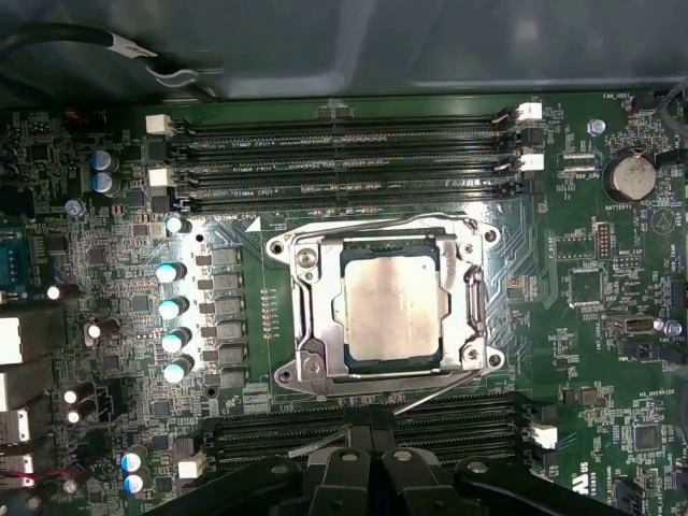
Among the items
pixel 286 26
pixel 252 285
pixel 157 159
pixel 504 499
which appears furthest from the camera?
pixel 252 285

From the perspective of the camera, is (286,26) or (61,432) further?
(61,432)

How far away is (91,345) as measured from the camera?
0.178 m

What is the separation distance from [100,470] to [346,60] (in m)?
0.199

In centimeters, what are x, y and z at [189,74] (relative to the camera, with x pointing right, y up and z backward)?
(-5.7, 7.0, -15.7)

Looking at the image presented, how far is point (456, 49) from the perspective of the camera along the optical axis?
0.150 m

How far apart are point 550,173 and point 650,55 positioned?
55mm

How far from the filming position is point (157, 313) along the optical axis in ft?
0.599

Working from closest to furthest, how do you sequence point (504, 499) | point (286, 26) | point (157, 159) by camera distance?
1. point (504, 499)
2. point (286, 26)
3. point (157, 159)

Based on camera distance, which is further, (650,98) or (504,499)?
(650,98)

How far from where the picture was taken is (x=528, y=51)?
0.504 feet

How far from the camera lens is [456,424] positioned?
0.192 meters

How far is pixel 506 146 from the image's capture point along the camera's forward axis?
0.602ft

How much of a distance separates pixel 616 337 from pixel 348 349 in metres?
0.128

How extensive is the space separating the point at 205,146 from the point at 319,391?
11.6cm

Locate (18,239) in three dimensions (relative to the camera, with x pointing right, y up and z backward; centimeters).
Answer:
(-13.4, 1.0, -17.5)

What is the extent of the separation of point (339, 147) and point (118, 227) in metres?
0.100

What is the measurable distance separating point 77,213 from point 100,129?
37mm

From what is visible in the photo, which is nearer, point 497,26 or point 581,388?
point 497,26

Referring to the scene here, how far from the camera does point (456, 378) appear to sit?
0.192m

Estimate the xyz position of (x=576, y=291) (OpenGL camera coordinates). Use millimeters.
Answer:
(109, -13, -197)

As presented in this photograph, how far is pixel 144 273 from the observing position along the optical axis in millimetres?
181

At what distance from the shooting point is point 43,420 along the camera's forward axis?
17.5 centimetres
